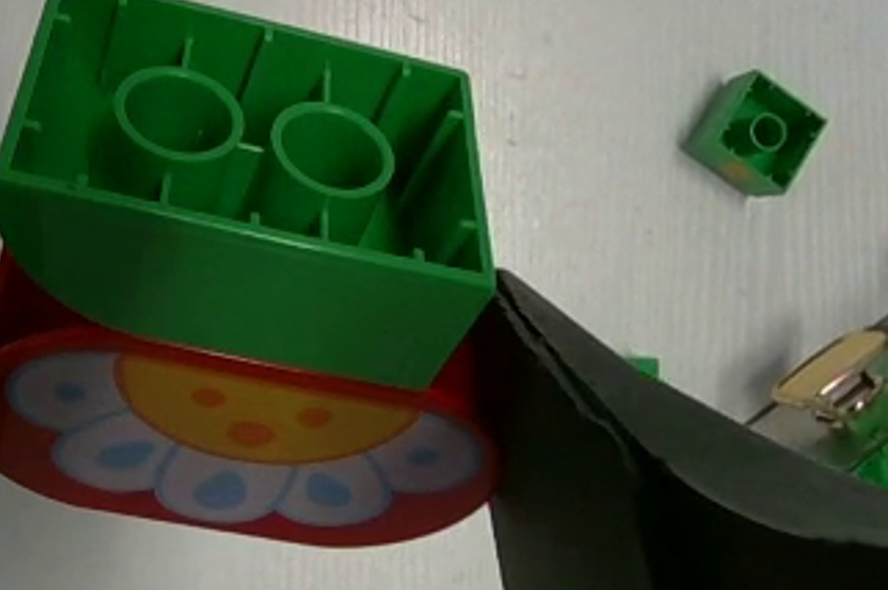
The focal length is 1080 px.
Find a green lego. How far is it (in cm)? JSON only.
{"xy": [222, 183], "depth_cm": 10.6}
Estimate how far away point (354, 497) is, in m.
0.13
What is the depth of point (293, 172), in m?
0.10
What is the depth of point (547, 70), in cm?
38.8
